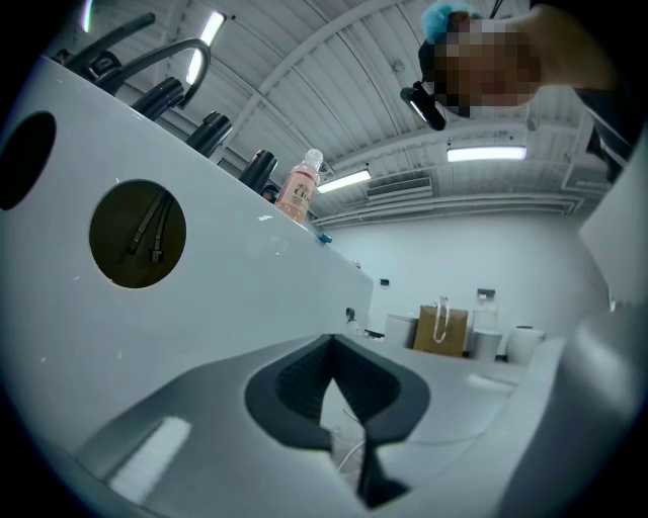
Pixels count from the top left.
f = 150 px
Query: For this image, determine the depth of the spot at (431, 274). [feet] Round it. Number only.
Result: 8
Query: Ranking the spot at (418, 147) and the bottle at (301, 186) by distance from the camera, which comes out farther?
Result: spot at (418, 147)
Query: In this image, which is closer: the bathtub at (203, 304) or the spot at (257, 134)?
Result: bathtub at (203, 304)
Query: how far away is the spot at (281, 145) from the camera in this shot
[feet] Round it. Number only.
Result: 8
